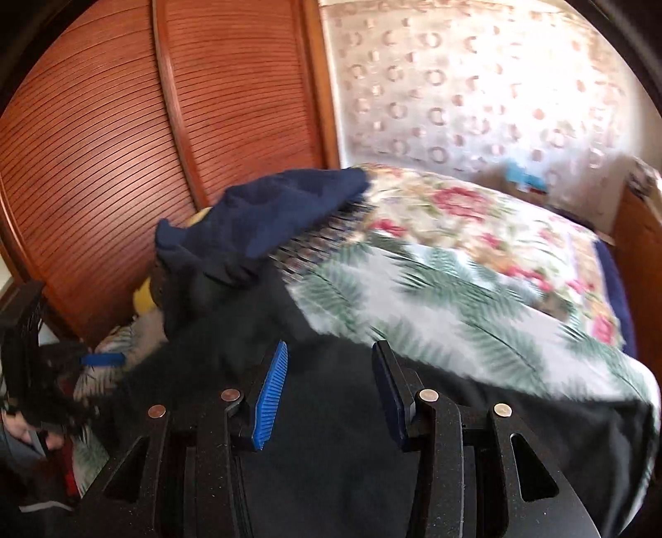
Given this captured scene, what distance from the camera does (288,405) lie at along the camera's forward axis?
0.17m

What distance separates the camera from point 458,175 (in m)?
1.64

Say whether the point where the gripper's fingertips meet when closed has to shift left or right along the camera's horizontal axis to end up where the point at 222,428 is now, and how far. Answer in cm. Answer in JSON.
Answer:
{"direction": "left", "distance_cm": 3.0}

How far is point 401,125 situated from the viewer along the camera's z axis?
165.3cm

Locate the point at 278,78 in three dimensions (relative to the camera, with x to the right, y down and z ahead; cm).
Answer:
(-22.2, -88.5, 83.5)

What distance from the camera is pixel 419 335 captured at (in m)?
0.21

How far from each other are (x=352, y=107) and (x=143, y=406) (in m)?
2.27

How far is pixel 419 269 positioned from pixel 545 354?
163 millimetres

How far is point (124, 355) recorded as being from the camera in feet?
0.73

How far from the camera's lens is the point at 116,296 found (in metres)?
0.67

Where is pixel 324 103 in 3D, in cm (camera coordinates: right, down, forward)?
(-3.1, -94.0, 111.4)

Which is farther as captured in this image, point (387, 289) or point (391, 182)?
point (391, 182)

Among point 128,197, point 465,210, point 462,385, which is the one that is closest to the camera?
point 462,385

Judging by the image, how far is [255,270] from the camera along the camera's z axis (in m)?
0.24

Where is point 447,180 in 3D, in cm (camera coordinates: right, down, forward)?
(59.0, -52.0, 113.2)

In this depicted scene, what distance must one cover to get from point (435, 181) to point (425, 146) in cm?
76.4

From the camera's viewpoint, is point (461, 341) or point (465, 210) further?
point (465, 210)

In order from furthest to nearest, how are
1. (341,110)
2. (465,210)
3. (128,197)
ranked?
1. (341,110)
2. (465,210)
3. (128,197)

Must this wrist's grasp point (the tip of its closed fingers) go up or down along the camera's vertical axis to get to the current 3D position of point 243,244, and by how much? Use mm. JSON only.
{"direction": "up", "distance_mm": 77}

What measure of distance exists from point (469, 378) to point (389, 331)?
0.266ft

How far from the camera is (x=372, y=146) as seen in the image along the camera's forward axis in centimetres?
192.7

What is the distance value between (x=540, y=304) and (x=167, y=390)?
723 mm

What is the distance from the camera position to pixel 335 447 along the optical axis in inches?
5.73

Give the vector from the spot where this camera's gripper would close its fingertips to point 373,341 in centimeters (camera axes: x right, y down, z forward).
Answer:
(3.5, 1.2, 8.4)

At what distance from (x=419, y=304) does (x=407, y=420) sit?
18.0 centimetres

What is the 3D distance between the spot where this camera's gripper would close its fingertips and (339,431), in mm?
68
